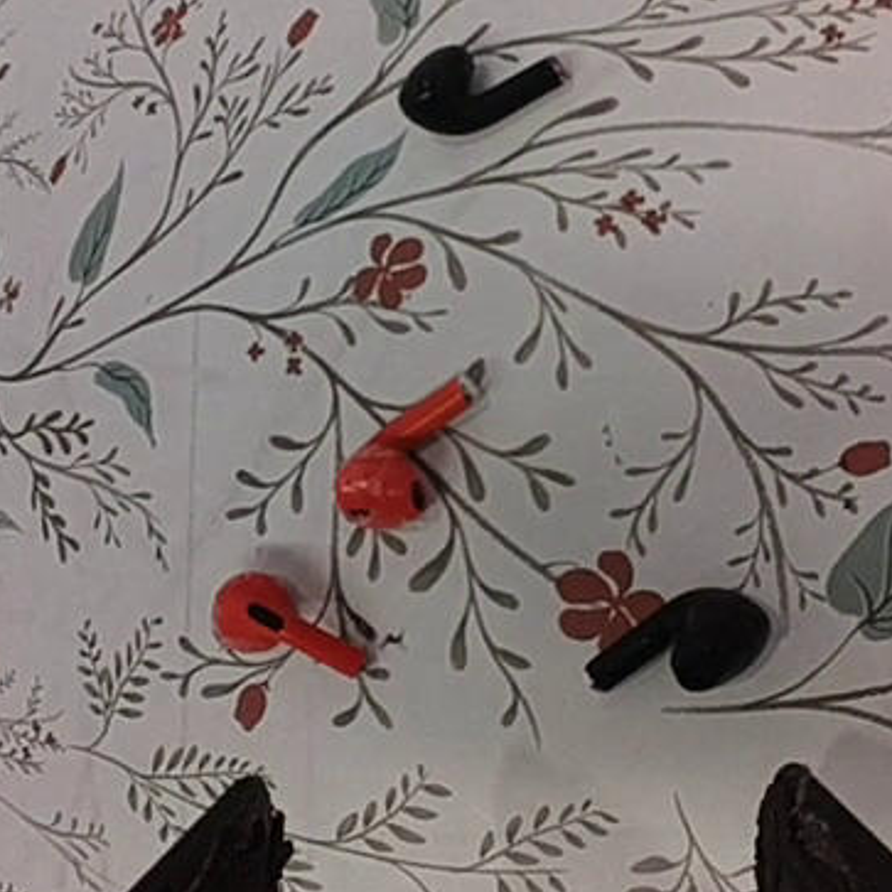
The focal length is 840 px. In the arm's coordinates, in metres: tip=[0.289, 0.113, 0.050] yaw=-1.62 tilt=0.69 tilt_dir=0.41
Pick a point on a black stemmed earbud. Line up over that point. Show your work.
Black stemmed earbud: at (713, 625)
Where the gripper would land: (607, 729)
Gap right in the image ≈ 0.020 m
Gap up in the image ≈ 0.020 m
Image right, in the arm's axes = (cos(yaw), sin(yaw)) = (cos(-1.62), sin(-1.62)) = (-0.049, -0.999)
Image up, in the arm's axes = (-sin(yaw), cos(yaw)) = (0.999, -0.049)
Move = gap right * image right + gap up * image up = 0.020 * (-0.049, -0.999) + 0.020 * (0.999, -0.049) = (0.019, -0.021) m
New position = tip + move = (0.289, 0.113) + (0.019, -0.021) = (0.308, 0.092) m
Distance to move = sqrt(0.019^2 + (-0.021)^2) = 0.028 m
Lined up before moving (within 0.02 m)? 0.028 >= 0.02, so no
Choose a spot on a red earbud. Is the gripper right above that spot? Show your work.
Red earbud: at (254, 610)
Where the gripper would land: (607, 729)
Gap right in the image ≈ -0.062 m
Gap up in the image ≈ 0.021 m
Image right, in the arm's axes = (cos(yaw), sin(yaw)) = (cos(-1.62), sin(-1.62)) = (-0.049, -0.999)
Image up, in the arm's axes = (-sin(yaw), cos(yaw)) = (0.999, -0.049)
Move = gap right * image right + gap up * image up = -0.062 * (-0.049, -0.999) + 0.021 * (0.999, -0.049) = (0.024, 0.061) m
New position = tip + move = (0.289, 0.113) + (0.024, 0.061) = (0.313, 0.174) m
Distance to move = sqrt(0.024^2 + 0.061^2) = 0.066 m
Lined up (within 0.02 m)? 0.066 >= 0.02, so no
